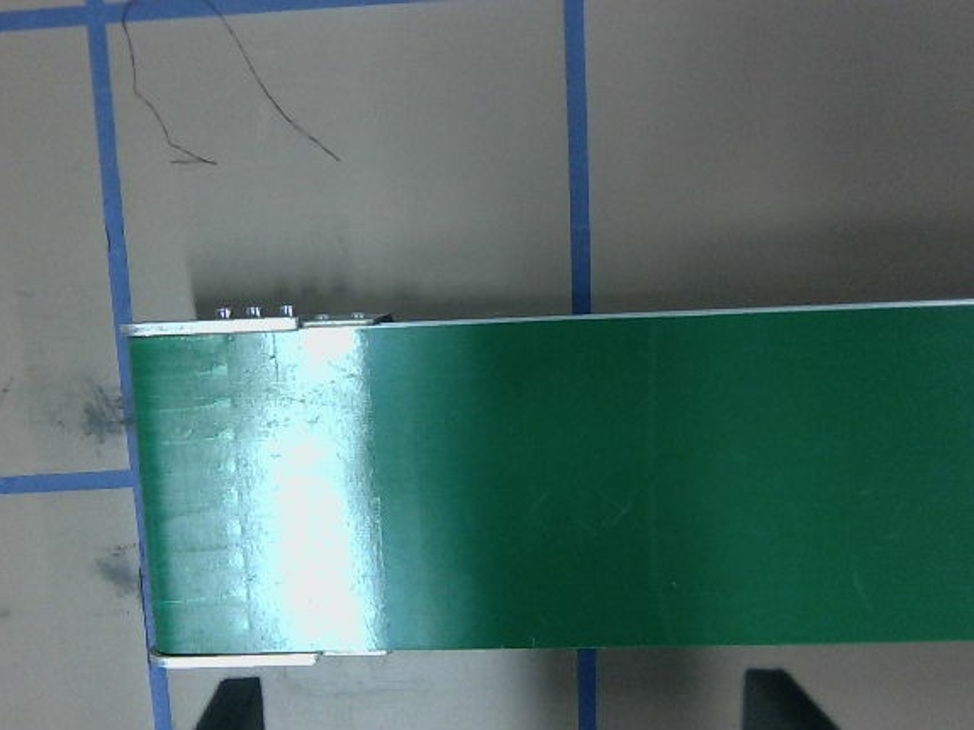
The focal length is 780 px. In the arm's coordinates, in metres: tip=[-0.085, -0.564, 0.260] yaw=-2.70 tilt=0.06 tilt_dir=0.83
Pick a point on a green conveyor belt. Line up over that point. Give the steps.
Green conveyor belt: at (696, 479)
Where the gripper would land: (487, 481)
Offset right in the picture ≈ 0.093 m
Offset up in the picture ≈ 0.000 m
Picture right, in the arm's axes = (cos(yaw), sin(yaw)) = (cos(-2.70), sin(-2.70)) = (-0.904, -0.427)
Picture up, in the arm's axes = (-sin(yaw), cos(yaw)) = (0.427, -0.904)
Move = offset right · picture right + offset up · picture up = 0.093 · (-0.904, -0.427) + 0.000 · (0.427, -0.904) = (-0.084, -0.040) m
Goal = tip + move = (-0.085, -0.564) + (-0.084, -0.040) = (-0.169, -0.604) m
Length of the move = √((-0.084)² + (-0.040)²) = 0.093 m
Lined up already (within 0.02 m)? 0.093 ≥ 0.02, so no
